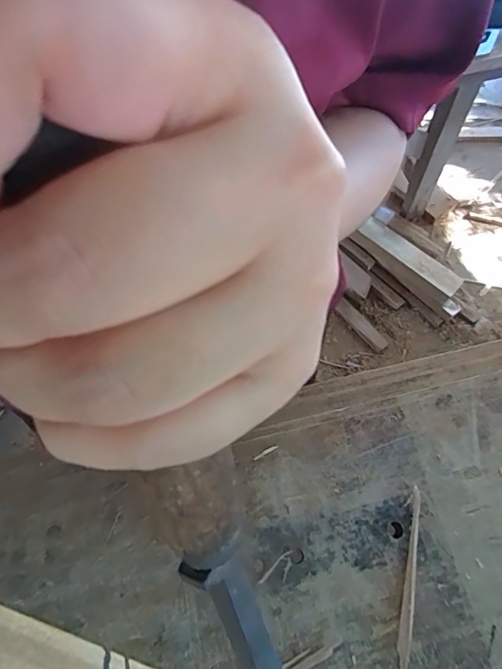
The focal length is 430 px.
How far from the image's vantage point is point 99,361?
0.220 feet

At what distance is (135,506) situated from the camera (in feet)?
1.111

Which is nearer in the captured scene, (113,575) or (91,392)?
(91,392)

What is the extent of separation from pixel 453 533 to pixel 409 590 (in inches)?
2.00

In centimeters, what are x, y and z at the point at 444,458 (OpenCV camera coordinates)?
(14.9, 9.5, 34.1)

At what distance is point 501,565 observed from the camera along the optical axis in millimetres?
308

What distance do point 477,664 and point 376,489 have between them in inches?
4.44

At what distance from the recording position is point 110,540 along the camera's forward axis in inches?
12.84

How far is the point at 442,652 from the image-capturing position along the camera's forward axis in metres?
0.289

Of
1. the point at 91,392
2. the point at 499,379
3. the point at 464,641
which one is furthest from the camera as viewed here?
the point at 499,379

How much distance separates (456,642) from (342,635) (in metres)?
0.072

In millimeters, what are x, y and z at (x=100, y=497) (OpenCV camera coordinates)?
(-114, 123, 339)

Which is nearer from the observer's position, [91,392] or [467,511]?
[91,392]

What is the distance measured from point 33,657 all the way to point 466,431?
1.027ft

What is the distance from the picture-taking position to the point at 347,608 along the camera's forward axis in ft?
0.990

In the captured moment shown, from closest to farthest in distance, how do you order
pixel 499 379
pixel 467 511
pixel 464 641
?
pixel 464 641, pixel 467 511, pixel 499 379

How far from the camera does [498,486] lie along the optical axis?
0.329 metres

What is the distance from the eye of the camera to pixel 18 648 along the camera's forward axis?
15.2 cm

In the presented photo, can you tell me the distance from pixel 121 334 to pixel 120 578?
0.306 meters

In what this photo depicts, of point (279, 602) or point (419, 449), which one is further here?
point (419, 449)

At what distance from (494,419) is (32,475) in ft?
1.240

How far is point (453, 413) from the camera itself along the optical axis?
35.5 centimetres

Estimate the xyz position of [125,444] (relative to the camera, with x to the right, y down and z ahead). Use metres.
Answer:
(-0.022, 0.019, 0.079)
